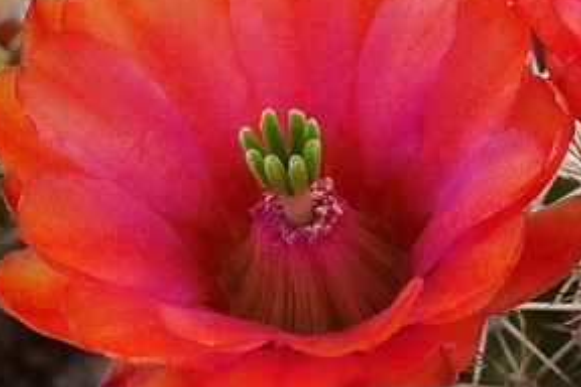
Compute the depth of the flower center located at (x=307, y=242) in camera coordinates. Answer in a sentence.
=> I'd estimate 19.9 cm.
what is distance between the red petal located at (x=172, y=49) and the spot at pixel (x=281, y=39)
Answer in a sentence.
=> The distance is about 1.1 cm.
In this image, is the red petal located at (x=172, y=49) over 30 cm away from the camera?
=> Nope.
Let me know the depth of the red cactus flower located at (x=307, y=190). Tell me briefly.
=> Close to 19.5 cm.
